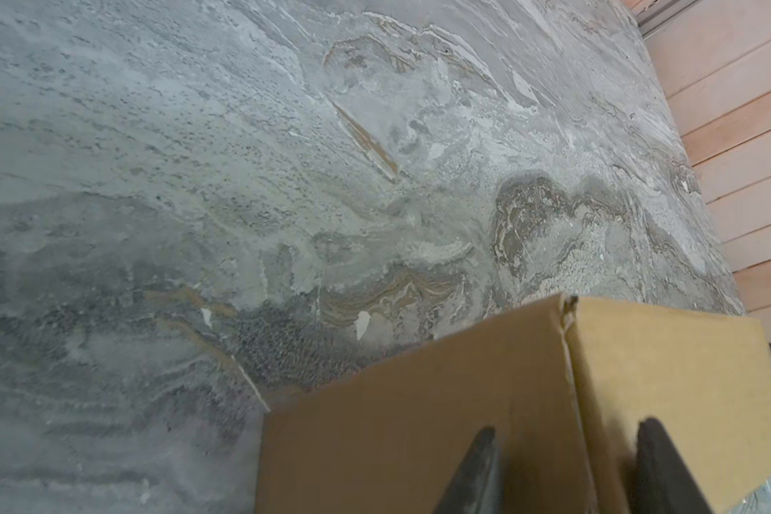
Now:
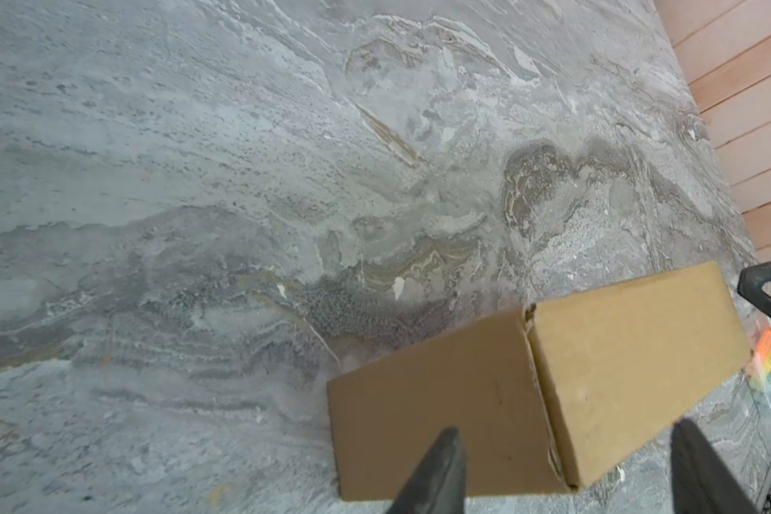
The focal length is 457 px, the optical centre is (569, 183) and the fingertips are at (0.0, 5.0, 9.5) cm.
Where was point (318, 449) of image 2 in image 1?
out of view
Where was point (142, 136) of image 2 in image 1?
[43, 96]
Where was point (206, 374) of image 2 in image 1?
[74, 429]
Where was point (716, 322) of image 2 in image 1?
[767, 390]
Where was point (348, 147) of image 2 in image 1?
[317, 148]
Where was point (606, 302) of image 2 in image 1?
[656, 323]
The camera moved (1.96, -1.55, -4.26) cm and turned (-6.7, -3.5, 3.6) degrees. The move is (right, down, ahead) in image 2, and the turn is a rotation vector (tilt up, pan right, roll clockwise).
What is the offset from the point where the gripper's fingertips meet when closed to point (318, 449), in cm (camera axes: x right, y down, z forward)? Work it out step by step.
Match in image 1: out of view, so can't triangulate
Estimated depth ≈ 21.4 cm
Right of the camera ≈ -11.8 cm
Down from the camera ≈ 11.7 cm
Offset = (right, down, depth) - fingertips = (-11.8, 11.7, 21.4) - (0.0, 5.0, 9.5) = (-11.8, 6.7, 11.9) cm
Is that point where the fingertips would close? no
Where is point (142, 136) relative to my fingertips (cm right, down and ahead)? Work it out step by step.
Match in image 1: (43, 96)
Lens distortion: small
Without the rotation = (43, 96) rotated by (6.7, 3.5, -3.6) degrees = (87, 78)
Parallax in y = 78 - 136 = -58 px
Pixels from centre = 78 - 183 = -105 px
Depth = (focal length × move down - pixels from centre × move ahead) / parallax = (457 × (-1.55) - (-105) × (-4.26)) / (-58) = (-708.35 - 447.3) / (-58) = -1155.65 / (-58) = 19.9 cm
Right of the camera = (x - centre x) × depth / focal length = (142 - 569) × 19.9 / 457 = -18.6 cm
Down from the camera = (y - centre y) × depth / focal length = (136 - 183) × 19.9 / 457 = -2.0 cm
Offset = (right, down, depth) - fingertips = (-18.6, -2.0, 19.9) - (0.0, 5.0, 9.5) = (-18.6, -7.0, 10.4) cm
Is that point where the fingertips would close? no
